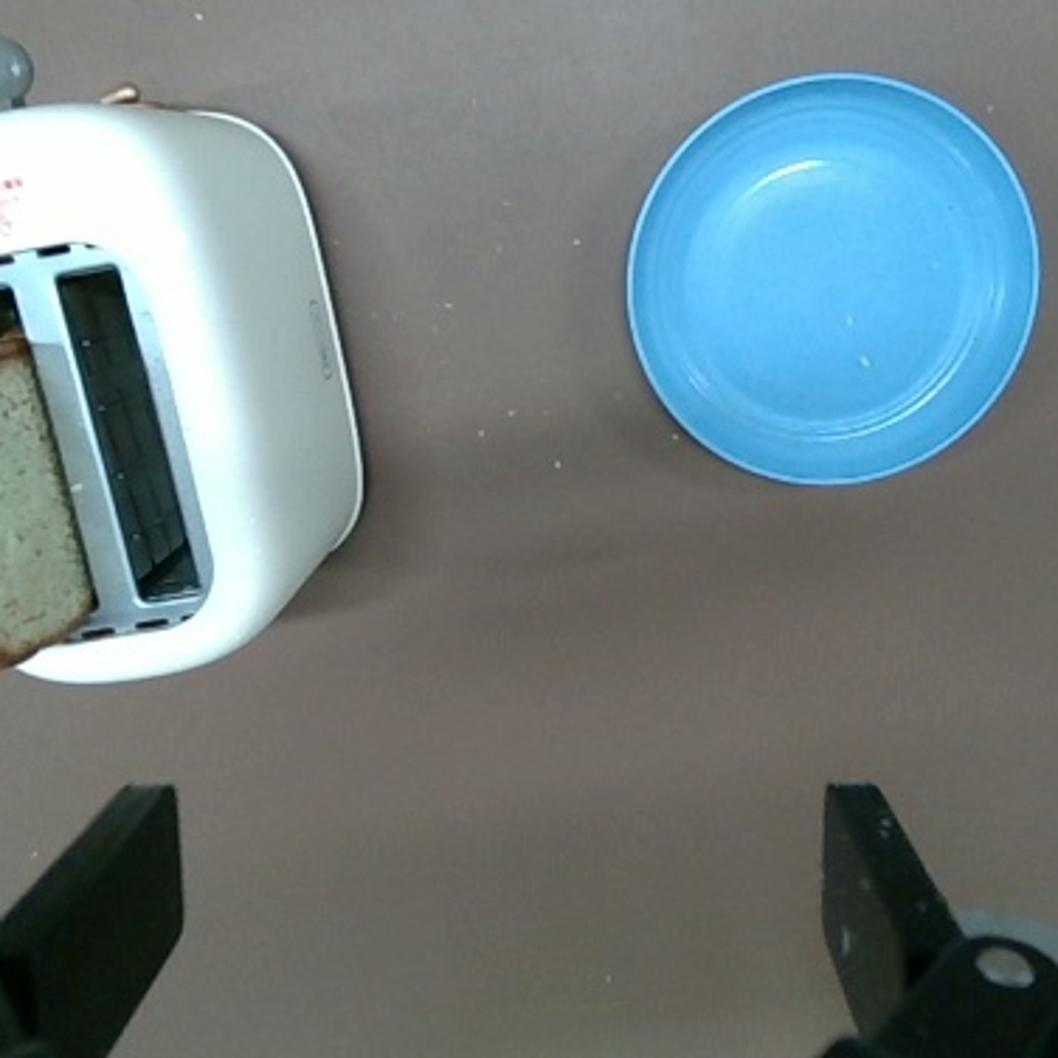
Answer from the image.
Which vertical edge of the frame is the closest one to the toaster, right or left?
left
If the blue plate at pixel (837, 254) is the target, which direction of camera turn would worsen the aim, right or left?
left
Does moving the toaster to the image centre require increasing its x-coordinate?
yes
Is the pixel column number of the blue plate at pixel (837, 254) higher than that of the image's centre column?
yes
